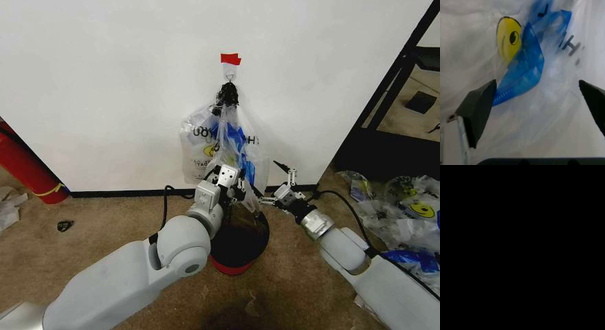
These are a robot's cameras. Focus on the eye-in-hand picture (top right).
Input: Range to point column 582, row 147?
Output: 29.1 cm.
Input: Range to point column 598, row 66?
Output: 26.5 cm.
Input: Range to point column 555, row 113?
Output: 31.9 cm.
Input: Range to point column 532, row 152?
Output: 34.3 cm.
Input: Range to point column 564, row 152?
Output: 31.3 cm.
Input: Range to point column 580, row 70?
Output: 28.3 cm.
